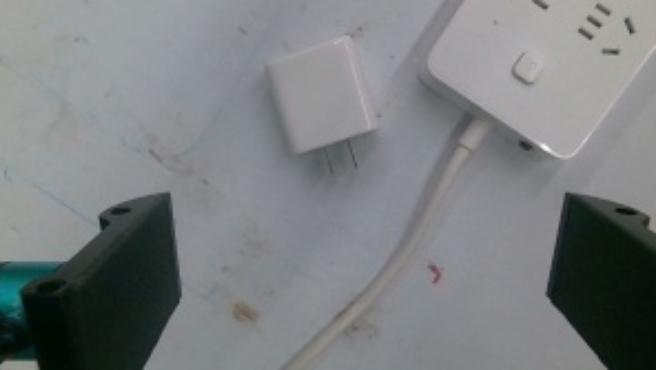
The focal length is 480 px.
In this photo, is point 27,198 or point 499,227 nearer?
point 499,227

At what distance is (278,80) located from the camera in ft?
0.799

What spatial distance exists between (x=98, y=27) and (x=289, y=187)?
140 millimetres

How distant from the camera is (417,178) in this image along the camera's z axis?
10.41 inches

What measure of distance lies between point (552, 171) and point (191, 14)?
0.701ft

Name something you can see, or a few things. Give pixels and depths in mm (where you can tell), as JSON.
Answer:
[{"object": "cord", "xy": [373, 291]}, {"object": "adapter", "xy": [322, 94], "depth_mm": 242}]

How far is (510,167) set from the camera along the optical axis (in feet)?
0.854

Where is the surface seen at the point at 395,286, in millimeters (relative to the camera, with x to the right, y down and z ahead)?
(38, 58, 269)

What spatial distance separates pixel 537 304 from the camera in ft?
0.865

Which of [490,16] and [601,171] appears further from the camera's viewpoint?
[601,171]

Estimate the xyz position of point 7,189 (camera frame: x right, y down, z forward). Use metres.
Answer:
(-0.192, 0.003, 0.284)

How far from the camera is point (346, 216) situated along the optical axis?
269mm

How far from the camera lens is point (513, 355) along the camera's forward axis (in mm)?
266

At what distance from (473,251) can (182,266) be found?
0.545 ft

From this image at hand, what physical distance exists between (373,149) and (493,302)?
0.355 feet

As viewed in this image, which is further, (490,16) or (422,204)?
(422,204)

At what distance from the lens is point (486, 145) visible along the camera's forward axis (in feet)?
0.855

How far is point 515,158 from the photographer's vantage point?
0.260 meters
